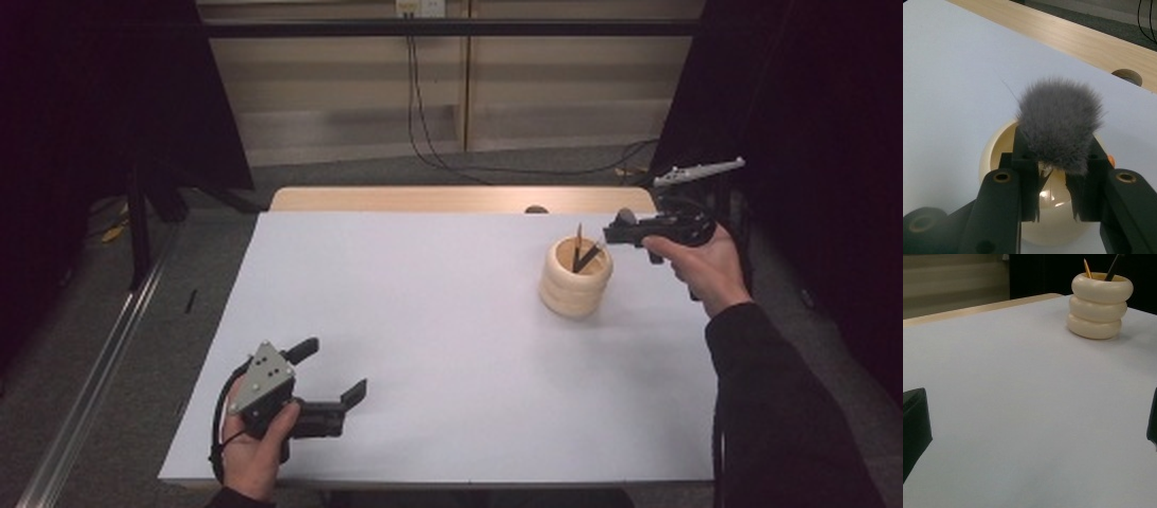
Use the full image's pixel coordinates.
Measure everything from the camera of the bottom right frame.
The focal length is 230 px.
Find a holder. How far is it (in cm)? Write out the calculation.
Pixel: (1100, 306)
Opposite edges: (1072, 294), (1125, 311)
Size in the image = √((1125 − 1072)² + (311 − 294)²) = 56 px
Physical size ≈ 9.6 cm
Depth = focal length × physical size / size in the image = 230 × 9.6 / 56 = 39.4 cm
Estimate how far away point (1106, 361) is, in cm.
35.1
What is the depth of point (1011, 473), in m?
0.186
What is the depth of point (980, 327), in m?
0.435
